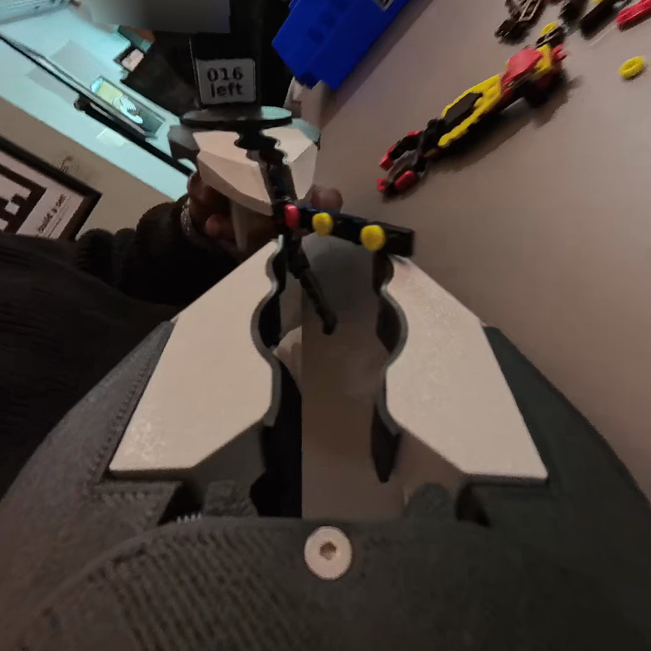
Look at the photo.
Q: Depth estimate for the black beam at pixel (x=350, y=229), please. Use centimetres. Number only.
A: 12.3
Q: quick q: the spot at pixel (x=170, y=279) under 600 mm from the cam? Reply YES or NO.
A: YES
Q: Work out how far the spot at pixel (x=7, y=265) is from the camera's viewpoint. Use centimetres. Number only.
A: 32.3
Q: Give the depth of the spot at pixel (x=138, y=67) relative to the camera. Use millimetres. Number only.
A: 1241
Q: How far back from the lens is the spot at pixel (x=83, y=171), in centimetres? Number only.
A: 377.9
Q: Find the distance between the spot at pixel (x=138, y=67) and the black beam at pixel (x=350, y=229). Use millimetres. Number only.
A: 1531
